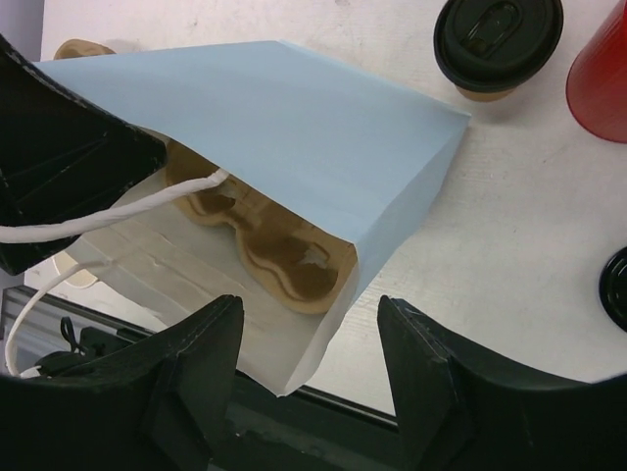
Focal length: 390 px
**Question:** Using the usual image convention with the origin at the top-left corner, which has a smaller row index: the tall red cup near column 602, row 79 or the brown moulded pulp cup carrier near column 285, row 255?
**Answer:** the tall red cup

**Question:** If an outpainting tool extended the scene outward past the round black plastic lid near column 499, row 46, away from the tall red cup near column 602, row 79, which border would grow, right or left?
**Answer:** left

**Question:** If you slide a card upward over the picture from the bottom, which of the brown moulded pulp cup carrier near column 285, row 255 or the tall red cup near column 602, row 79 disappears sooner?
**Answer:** the brown moulded pulp cup carrier

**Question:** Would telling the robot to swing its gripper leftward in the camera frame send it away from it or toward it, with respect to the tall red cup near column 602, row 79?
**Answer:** away from it

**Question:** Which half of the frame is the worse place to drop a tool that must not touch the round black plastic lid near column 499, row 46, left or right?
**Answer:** right

